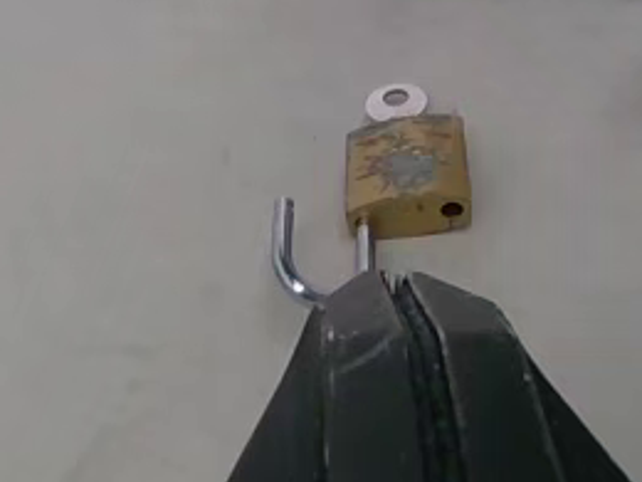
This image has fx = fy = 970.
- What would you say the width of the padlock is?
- 22 mm.
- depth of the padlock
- 171 mm.
